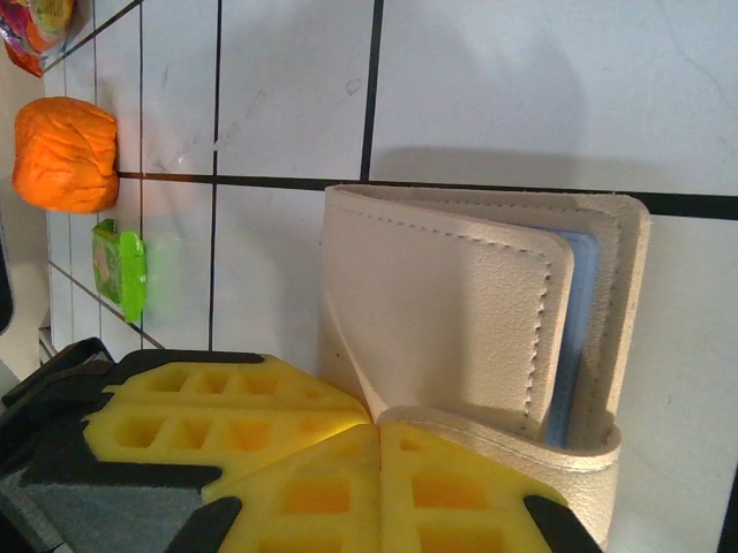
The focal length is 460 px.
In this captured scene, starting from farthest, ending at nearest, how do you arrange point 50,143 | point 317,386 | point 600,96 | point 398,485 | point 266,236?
1. point 50,143
2. point 266,236
3. point 317,386
4. point 600,96
5. point 398,485

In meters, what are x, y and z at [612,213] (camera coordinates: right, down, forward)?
(0.041, -0.011, 0.076)

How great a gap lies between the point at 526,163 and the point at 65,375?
128 mm

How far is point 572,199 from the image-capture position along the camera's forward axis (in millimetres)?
82

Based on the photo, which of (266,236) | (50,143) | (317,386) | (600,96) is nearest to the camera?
(600,96)

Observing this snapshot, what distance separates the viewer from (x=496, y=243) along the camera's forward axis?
78 millimetres

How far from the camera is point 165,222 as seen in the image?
9.96 inches

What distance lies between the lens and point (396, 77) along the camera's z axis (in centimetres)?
12.5

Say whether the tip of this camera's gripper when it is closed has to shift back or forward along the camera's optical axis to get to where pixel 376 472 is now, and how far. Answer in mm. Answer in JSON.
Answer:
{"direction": "back", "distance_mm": 23}

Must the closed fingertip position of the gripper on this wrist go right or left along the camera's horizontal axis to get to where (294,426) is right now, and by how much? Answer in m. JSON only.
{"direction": "left", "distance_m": 0.019}

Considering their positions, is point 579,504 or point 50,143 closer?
point 579,504

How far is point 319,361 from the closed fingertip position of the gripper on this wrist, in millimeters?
38

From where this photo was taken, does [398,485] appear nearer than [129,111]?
Yes

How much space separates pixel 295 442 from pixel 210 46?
0.183m

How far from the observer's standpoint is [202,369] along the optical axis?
122 mm

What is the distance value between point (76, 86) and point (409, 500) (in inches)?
17.34

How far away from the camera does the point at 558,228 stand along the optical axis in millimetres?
79

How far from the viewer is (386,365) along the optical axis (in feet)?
0.340

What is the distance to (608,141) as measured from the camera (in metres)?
0.087

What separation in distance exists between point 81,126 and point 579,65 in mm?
298

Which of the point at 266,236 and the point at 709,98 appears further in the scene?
the point at 266,236

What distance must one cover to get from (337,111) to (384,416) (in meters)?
0.095

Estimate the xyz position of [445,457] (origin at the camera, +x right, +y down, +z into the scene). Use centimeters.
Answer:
(1.3, 2.9, 7.4)

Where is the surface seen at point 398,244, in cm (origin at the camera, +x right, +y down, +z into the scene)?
(0.6, -0.8, 9.6)

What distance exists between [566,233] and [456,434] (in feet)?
0.139

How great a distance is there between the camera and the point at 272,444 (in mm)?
96

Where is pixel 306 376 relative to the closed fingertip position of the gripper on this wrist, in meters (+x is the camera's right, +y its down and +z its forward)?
(-0.019, -0.009, 0.027)
